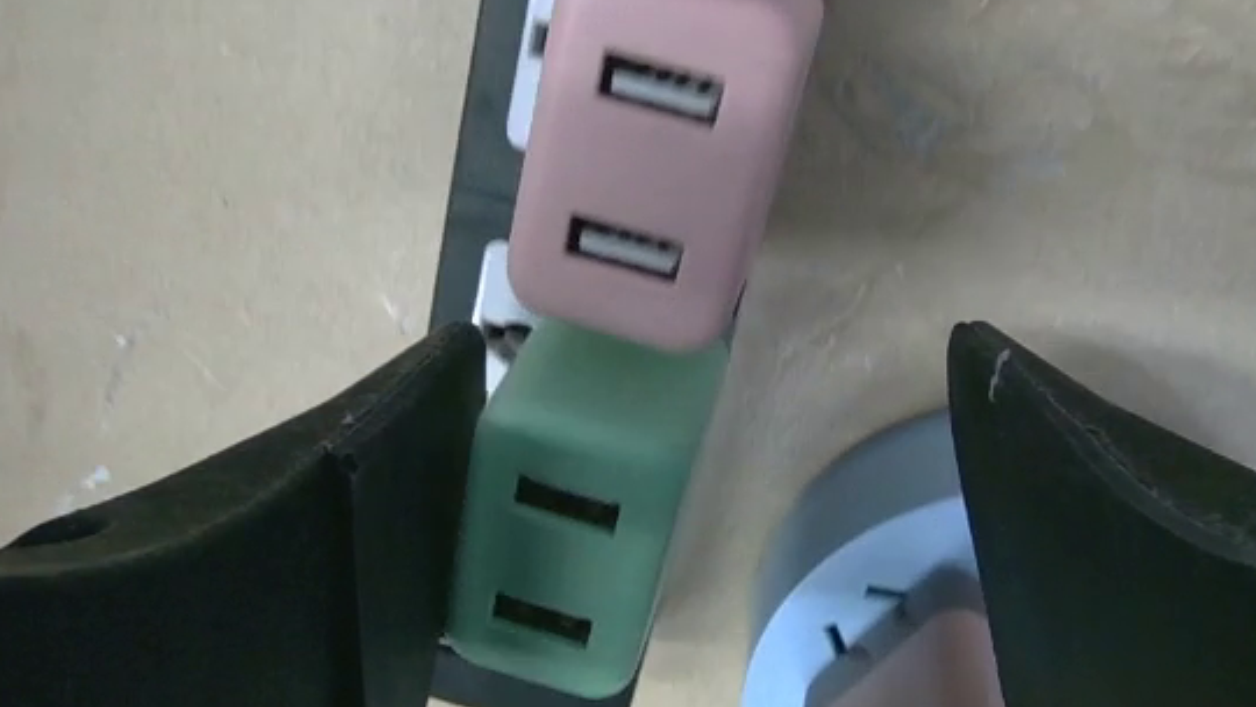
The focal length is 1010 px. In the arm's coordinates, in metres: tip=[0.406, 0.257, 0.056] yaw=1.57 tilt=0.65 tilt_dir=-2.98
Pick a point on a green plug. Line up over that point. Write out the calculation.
Green plug: pixel (603, 403)
Going straight down, the gripper lands at: (717, 343)
Offset right in the picture ≈ -0.010 m
Offset up in the picture ≈ 0.003 m
Picture right, in the arm's axes = (cos(yaw), sin(yaw)) = (cos(1.57), sin(1.57)) = (0.001, 1.000)
Picture up, in the arm's axes = (-sin(yaw), cos(yaw)) = (-1.000, 0.001)
Move = offset right × picture right + offset up × picture up = -0.010 × (0.001, 1.000) + 0.003 × (-1.000, 0.001) = (-0.003, -0.010) m
Target = tip + move = (0.406, 0.257) + (-0.003, -0.010) = (0.403, 0.247) m
Distance to move = √((-0.003)² + (-0.010)²) = 0.010 m
Lined up already (within 0.02 m)? 0.010 < 0.02, so yes
